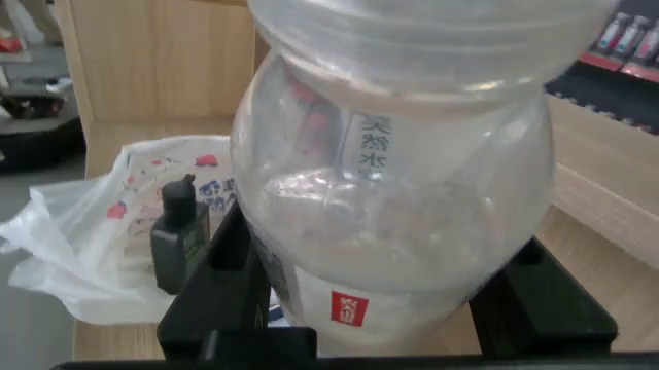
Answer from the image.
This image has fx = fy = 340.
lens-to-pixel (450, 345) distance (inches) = 16.7
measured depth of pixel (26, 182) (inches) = 57.4
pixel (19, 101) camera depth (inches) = 61.1
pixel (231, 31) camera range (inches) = 28.2
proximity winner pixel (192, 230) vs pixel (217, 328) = pixel (217, 328)
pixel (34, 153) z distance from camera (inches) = 58.0
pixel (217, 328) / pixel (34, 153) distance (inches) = 74.8
